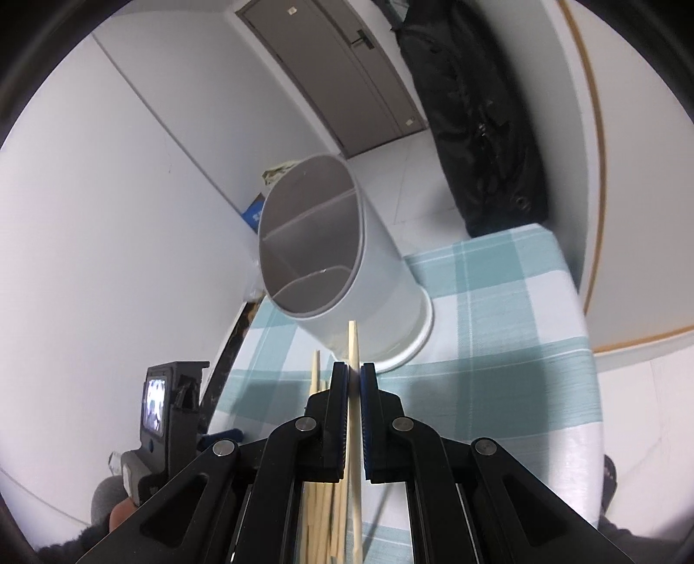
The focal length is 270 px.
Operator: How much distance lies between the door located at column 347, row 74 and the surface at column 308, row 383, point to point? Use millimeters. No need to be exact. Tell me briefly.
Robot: About 2465 millimetres.
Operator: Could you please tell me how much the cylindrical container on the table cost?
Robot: Its price can't be told from the photo
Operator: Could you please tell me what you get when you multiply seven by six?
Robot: Seven multiplied by six is forty-two.
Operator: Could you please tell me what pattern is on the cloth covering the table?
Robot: Checked, with broad bands
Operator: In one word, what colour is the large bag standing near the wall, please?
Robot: Black
